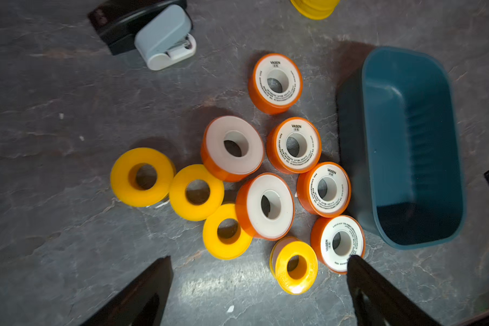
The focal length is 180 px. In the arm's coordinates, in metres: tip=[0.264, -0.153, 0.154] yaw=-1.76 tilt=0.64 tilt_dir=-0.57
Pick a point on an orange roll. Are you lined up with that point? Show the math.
Orange roll: at (329, 206)
Where the gripper would land if it went straight down: (227, 218)
Offset right in the picture ≈ 0.134 m
Offset up in the picture ≈ 0.011 m
Picture right, in the arm's axes = (cos(yaw), sin(yaw)) = (cos(-1.76), sin(-1.76)) = (-0.188, -0.982)
Picture up, in the arm's axes = (-sin(yaw), cos(yaw)) = (0.982, -0.188)
Move = offset right * picture right + offset up * picture up = 0.134 * (-0.188, -0.982) + 0.011 * (0.982, -0.188) = (-0.014, -0.134) m
Target = tip + move = (0.264, -0.153) + (-0.014, -0.134) = (0.250, -0.287) m
Length of the move = sqrt((-0.014)^2 + (-0.134)^2) = 0.135 m
Lined up (within 0.02 m)? 0.135 >= 0.02, so no
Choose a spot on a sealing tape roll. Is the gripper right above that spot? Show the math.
Sealing tape roll: at (137, 197)
Where the gripper would land if it went straight down: (227, 218)
Offset right in the picture ≈ -0.094 m
Offset up in the picture ≈ 0.028 m
Picture right, in the arm's axes = (cos(yaw), sin(yaw)) = (cos(-1.76), sin(-1.76)) = (-0.188, -0.982)
Picture up, in the arm's axes = (-sin(yaw), cos(yaw)) = (0.982, -0.188)
Move = offset right * picture right + offset up * picture up = -0.094 * (-0.188, -0.982) + 0.028 * (0.982, -0.188) = (0.045, 0.087) m
Target = tip + move = (0.264, -0.153) + (0.045, 0.087) = (0.309, -0.066) m
Length of the move = sqrt(0.045^2 + 0.087^2) = 0.098 m
Lined up (within 0.02 m)? 0.098 >= 0.02, so no
